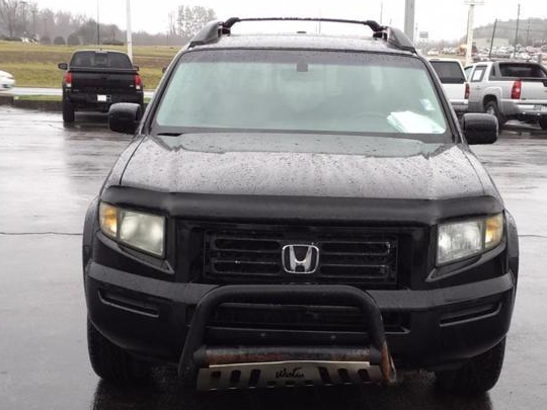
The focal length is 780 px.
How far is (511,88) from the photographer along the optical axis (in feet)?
68.7

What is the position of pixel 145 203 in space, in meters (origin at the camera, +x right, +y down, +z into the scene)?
(-0.52, 0.00, 3.14)

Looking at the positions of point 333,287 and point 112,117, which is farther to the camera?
point 112,117

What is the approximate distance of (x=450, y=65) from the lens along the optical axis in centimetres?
2332

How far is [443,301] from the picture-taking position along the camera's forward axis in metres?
3.05

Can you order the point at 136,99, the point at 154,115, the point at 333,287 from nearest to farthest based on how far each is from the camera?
the point at 333,287 < the point at 154,115 < the point at 136,99

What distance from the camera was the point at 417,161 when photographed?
357cm

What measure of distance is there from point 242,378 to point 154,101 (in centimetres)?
207

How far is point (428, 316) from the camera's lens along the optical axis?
302 centimetres

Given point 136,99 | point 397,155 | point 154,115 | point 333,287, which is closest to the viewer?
point 333,287

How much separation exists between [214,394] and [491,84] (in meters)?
19.6

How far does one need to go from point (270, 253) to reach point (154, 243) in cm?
48

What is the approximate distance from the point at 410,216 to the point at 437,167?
0.55m

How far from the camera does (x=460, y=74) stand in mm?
23223

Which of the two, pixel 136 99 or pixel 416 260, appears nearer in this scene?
pixel 416 260

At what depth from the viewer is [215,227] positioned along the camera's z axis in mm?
3052

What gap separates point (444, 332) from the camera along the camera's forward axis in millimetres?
3062

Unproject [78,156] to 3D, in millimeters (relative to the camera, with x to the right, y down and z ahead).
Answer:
(-3254, -811, 13009)

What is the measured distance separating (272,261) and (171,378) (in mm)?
1294

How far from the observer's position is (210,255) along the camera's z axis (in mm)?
3080

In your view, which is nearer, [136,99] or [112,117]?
[112,117]

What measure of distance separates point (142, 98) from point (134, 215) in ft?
54.1

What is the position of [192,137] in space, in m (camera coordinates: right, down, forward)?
(-0.41, -0.35, 3.99)
